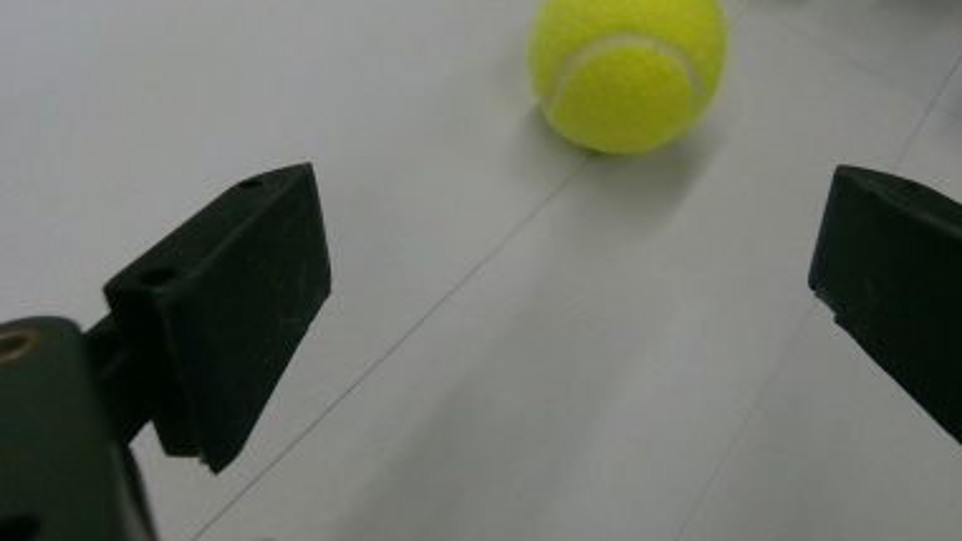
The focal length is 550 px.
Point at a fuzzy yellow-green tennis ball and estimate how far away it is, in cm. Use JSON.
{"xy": [627, 46], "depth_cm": 15.8}
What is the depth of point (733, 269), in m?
0.186
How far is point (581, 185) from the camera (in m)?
0.199
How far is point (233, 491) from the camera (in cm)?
13.7
